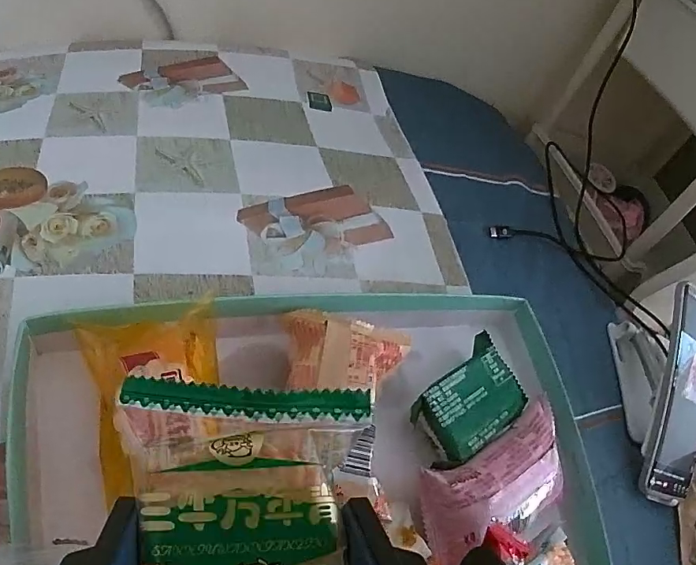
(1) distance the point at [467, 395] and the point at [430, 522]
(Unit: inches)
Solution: around 2.7 in
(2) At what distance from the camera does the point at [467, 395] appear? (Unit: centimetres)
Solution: around 24.4 cm
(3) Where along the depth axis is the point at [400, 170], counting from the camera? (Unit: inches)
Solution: around 15.1 in
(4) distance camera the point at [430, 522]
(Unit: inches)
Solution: around 8.0 in
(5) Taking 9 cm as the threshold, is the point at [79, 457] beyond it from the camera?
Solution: yes
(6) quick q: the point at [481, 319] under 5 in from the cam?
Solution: no
